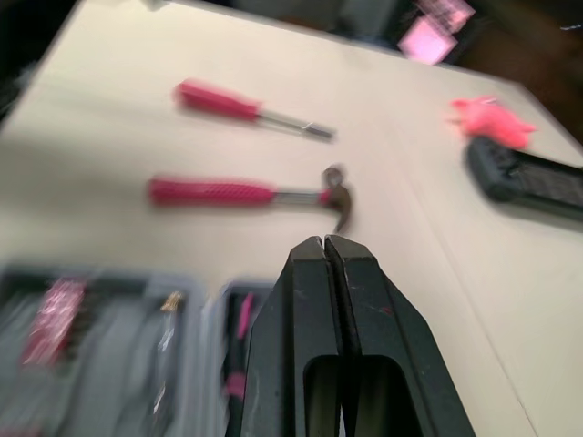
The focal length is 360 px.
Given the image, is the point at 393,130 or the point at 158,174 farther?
the point at 393,130

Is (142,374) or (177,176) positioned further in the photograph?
(177,176)

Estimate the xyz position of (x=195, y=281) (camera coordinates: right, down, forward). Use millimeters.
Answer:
(-61, 40, 224)

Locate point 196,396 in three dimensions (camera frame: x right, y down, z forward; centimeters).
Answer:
(-5.0, 9.2, 18.3)

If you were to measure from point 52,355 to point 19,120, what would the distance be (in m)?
0.22

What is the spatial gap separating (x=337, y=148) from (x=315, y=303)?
34.0 centimetres

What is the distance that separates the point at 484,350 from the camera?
0.889 ft

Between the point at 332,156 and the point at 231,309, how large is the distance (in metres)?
0.21

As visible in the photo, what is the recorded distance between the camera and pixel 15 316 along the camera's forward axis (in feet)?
0.64

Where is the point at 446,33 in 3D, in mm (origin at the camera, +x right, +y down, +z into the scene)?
(395, -476, 902)

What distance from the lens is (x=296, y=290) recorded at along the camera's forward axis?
0.07 metres

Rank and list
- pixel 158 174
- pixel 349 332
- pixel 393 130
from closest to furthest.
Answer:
1. pixel 349 332
2. pixel 158 174
3. pixel 393 130

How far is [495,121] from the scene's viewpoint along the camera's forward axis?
47.8cm

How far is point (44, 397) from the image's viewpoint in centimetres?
16.8

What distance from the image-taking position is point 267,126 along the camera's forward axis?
0.38 metres

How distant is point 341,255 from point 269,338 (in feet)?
0.08

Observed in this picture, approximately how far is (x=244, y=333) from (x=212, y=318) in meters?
0.02

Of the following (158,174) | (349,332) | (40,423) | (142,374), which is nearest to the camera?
(349,332)

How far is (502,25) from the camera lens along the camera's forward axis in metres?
0.82

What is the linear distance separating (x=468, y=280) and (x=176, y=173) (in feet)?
0.90

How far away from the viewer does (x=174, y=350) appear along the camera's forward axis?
0.20 meters

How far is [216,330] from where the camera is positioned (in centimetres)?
21.0

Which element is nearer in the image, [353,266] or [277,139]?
[353,266]
